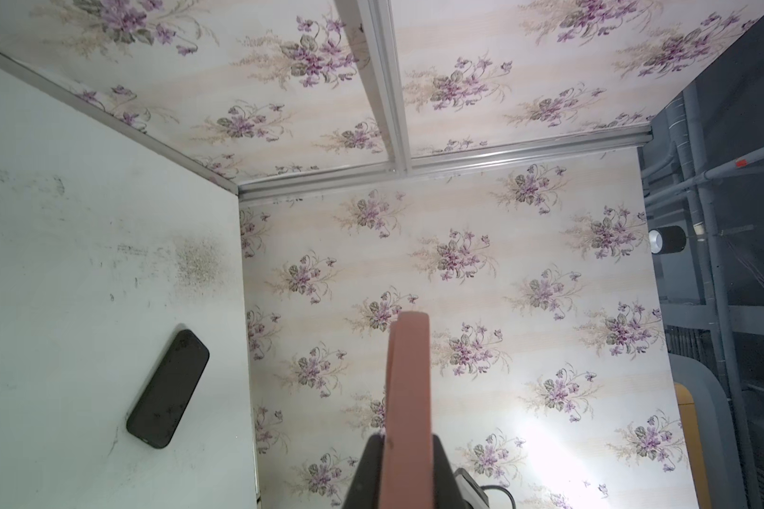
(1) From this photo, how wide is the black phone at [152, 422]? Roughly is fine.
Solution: It's about 7 cm across.
